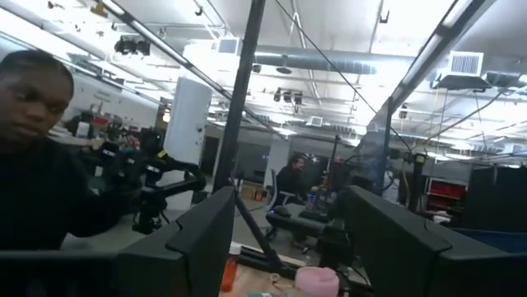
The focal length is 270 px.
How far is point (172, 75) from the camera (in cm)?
472.8
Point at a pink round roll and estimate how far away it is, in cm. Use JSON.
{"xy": [315, 280], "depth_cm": 55.4}
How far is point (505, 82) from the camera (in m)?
3.07
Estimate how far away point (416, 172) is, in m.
1.61
